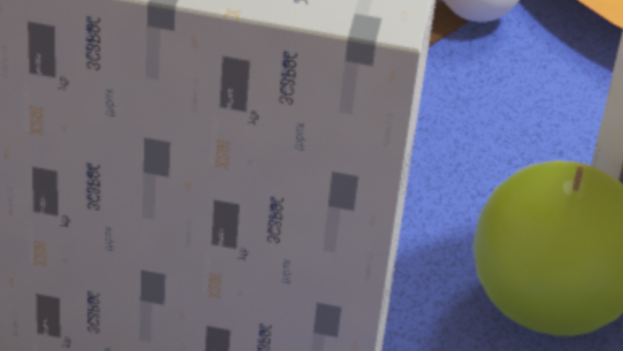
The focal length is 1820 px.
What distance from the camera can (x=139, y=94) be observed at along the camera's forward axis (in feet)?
1.781

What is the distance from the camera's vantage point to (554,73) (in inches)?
32.42

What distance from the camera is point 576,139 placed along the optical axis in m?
0.791

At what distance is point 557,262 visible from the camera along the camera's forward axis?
66.5cm

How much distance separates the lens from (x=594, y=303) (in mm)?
672

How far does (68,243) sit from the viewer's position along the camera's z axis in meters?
0.592
